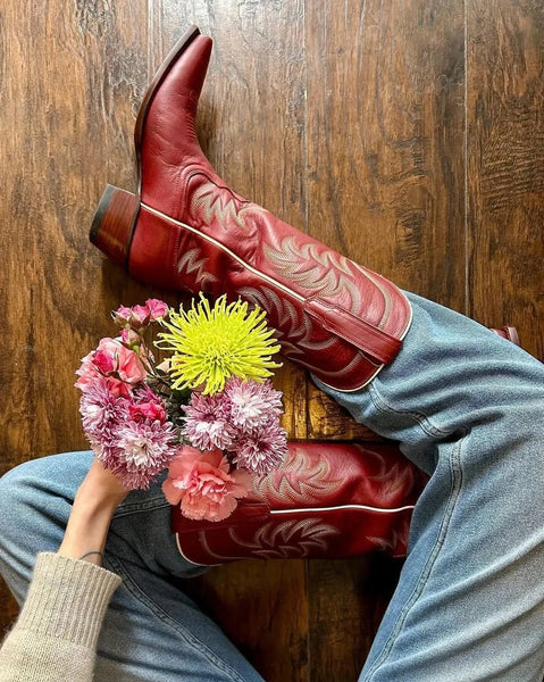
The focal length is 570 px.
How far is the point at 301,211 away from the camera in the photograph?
0.99 meters

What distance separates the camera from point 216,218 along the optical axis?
2.92 feet

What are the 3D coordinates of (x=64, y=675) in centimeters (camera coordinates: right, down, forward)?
(-26, 41, 70)

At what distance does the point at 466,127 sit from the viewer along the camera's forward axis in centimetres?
100

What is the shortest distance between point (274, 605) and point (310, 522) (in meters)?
0.23

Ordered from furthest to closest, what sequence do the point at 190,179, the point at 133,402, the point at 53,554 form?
the point at 190,179, the point at 53,554, the point at 133,402

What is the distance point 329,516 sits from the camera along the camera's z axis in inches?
34.9

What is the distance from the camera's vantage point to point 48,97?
3.16 ft

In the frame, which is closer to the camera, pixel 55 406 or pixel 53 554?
pixel 53 554

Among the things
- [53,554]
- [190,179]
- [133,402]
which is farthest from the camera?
[190,179]

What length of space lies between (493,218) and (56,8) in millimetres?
828

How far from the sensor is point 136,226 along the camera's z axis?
906mm

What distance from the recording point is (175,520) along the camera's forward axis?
0.86 meters

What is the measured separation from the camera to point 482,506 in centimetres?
79

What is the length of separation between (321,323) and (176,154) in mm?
355

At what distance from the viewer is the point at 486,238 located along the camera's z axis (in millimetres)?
1013

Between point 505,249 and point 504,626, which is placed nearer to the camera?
point 504,626

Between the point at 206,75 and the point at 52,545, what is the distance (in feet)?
2.58

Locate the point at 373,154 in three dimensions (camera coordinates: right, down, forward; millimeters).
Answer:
(176, -325, 994)

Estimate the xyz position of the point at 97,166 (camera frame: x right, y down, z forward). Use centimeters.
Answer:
(-30, -30, 97)

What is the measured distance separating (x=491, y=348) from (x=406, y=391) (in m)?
0.14

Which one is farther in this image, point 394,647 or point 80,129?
point 80,129

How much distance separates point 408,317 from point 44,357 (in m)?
0.61
